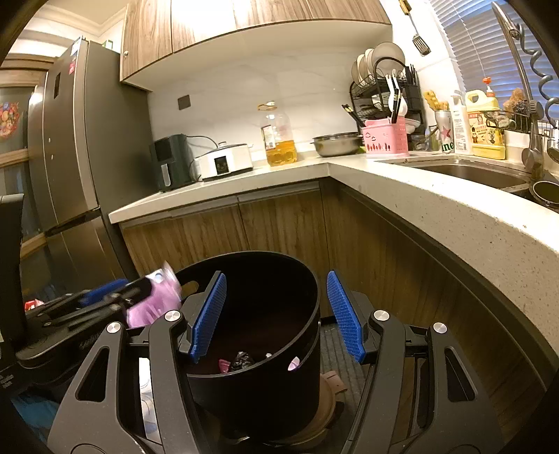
Along the camera's viewing axis, the steel bowl at column 337, row 143 is 962 mm out.
Relative to the camera, the pink caddy at column 384, row 138 is deeper than the bin at column 307, row 279 by 311 mm.
Of the oil bottle at column 279, row 139 and the pink bag at column 157, row 300, the one nearer the lens is the pink bag.
Relative to the camera, the L-shaped counter at column 419, row 195 sits at a depth of 188 mm.
In this image, the spot at pixel column 219, row 67 is behind the spot at pixel column 118, row 130 by roughly 216 mm.
In this image, the spot at pixel column 223, row 161 is behind the spot at pixel column 380, row 305 by roughly 504 mm.
Measured from the camera, the spot at pixel column 414, row 138 is 737 mm away.
